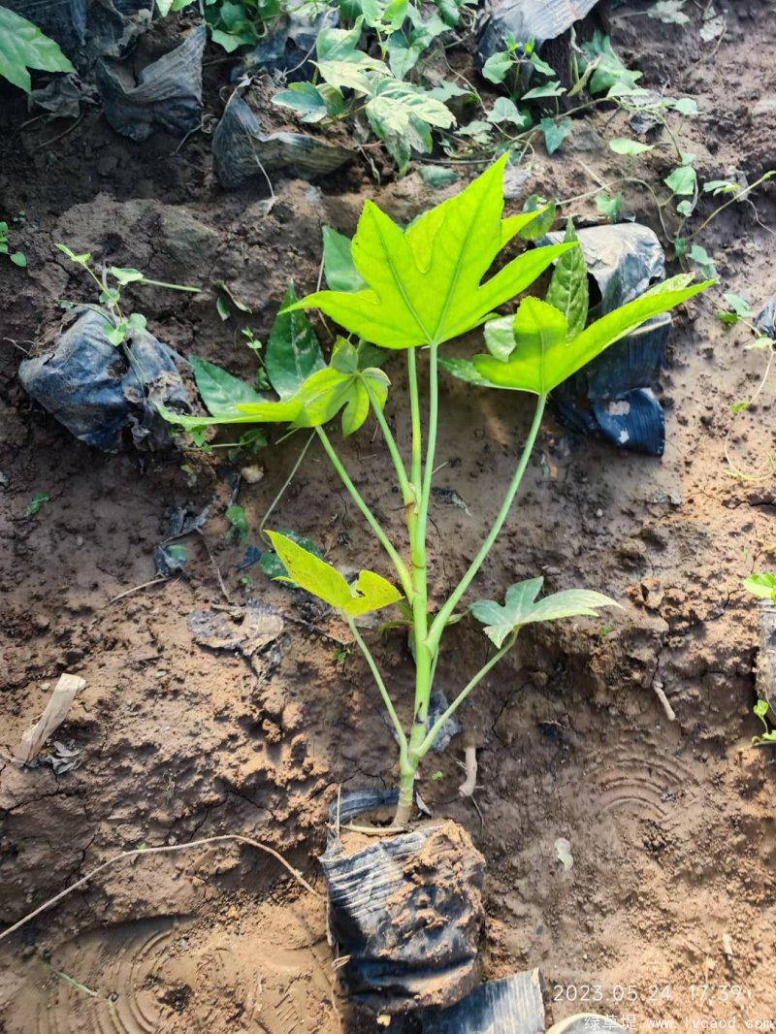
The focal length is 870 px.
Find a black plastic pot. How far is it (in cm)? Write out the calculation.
Location: (626, 360)
Edges: (620, 447), (622, 223)
Span in pixels = √((622 − 620)² + (447 − 223)²) = 224 px
True span ≈ 14.6 cm
Depth = focal length × true span ÷ span in pixels = 870 × 14.6 ÷ 224 = 56.7 cm
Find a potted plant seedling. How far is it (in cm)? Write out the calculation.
Location: (518, 357)
Edges: (388, 1002), (494, 165)
Span in pixels = √((494 − 388)² + (1002 − 165)²) = 844 px
True span ≈ 44.6 cm
Depth = focal length × true span ÷ span in pixels = 870 × 44.6 ÷ 844 = 46.0 cm
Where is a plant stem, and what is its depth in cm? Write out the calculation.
Location: (493, 532)
Edges: (433, 647), (546, 397)
Span in pixels = √((546 − 433)² + (647 − 397)²) = 274 px
True span ≈ 15.0 cm
Depth = focal length × true span ÷ span in pixels = 870 × 15.0 ÷ 274 = 47.6 cm
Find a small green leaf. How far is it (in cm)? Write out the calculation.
Location: (533, 609)
Edges: (474, 616), (614, 599)
Span in pixels = √((614 − 474)² + (616 − 599)²) = 141 px
True span ≈ 7.6 cm
Depth = focal length × true span ÷ span in pixels = 870 × 7.6 ÷ 141 = 46.9 cm
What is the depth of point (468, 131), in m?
0.620
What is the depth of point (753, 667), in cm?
51.3
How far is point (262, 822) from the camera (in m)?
0.452
